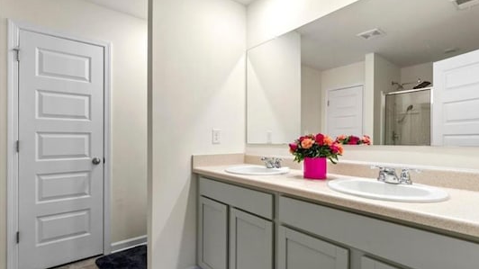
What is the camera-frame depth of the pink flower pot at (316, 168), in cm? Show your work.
Edge pixels: (303, 168), (327, 168)
Actual size parallel to the image plane ~ 14.3 cm
Apparent size = 327 - 303 = 24 px
Focal length ~ 240 px
Distance = focal length * actual size / apparent size = 240 * 14.3 / 24 = 143.0 cm
